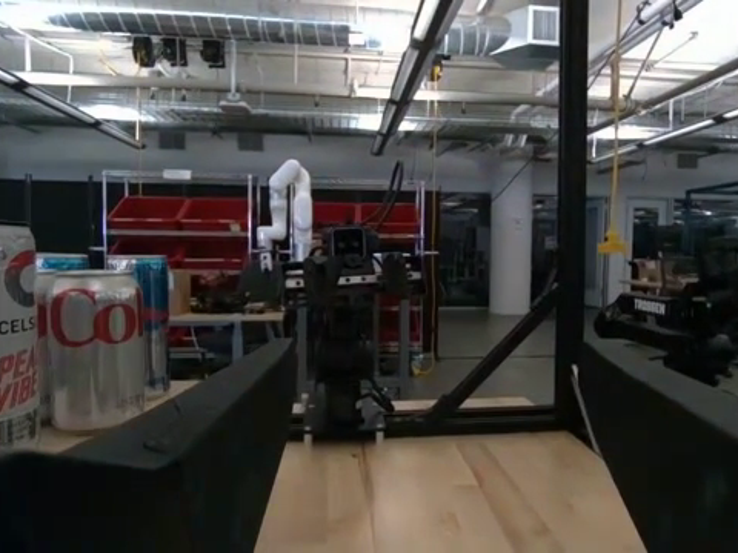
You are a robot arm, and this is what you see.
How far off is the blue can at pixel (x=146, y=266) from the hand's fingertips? 42.9 cm.
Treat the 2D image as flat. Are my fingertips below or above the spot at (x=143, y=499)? Above.
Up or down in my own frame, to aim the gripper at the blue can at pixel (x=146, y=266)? Down.
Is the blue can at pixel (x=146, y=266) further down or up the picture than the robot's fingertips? Up.
